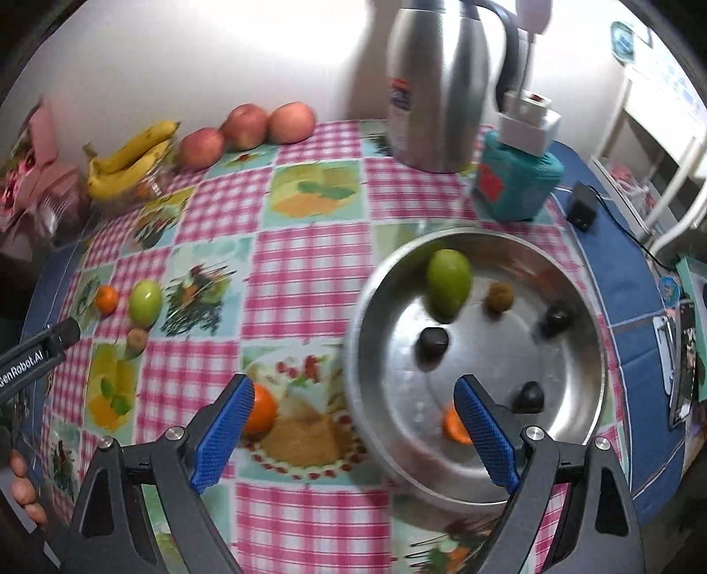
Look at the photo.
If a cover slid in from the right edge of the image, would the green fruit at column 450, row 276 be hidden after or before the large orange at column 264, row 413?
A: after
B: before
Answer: B
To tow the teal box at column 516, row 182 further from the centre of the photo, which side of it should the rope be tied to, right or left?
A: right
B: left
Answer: A
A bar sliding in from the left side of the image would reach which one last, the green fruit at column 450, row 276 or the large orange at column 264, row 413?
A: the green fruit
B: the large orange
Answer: A
